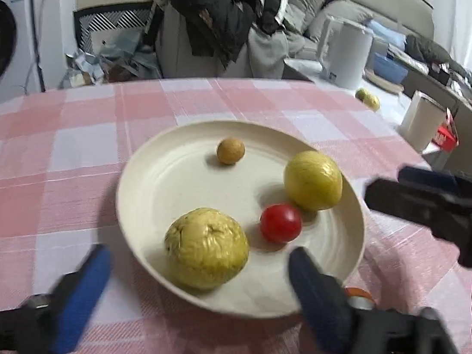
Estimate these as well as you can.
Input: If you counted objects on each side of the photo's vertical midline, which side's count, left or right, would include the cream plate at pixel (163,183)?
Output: left
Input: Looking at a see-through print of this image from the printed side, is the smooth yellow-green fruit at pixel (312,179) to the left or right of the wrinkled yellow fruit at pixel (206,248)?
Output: right
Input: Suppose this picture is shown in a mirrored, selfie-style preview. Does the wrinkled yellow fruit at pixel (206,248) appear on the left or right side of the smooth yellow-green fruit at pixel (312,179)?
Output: right
